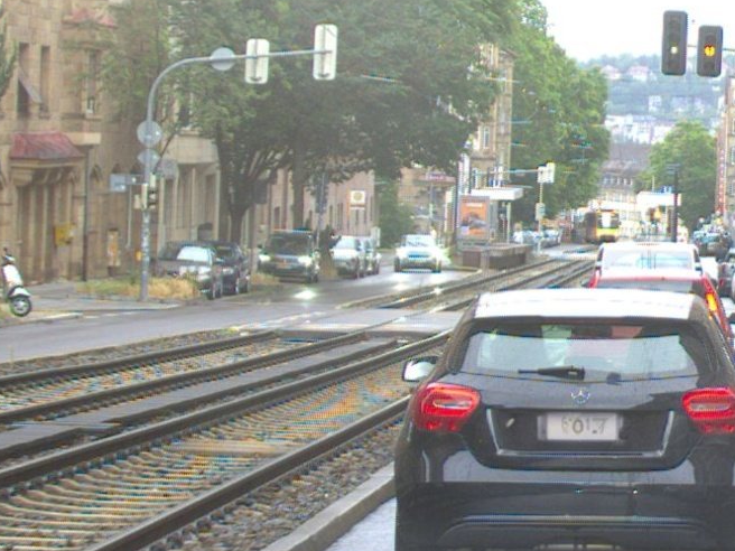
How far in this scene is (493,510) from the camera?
17239mm

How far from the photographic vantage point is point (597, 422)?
678 inches

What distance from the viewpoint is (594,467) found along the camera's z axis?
17072mm

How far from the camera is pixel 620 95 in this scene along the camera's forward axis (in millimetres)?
17196

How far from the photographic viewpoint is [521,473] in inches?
680

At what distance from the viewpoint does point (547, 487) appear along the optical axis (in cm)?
1727

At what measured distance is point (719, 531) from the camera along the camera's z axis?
1702 centimetres

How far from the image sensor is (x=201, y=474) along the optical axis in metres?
31.1
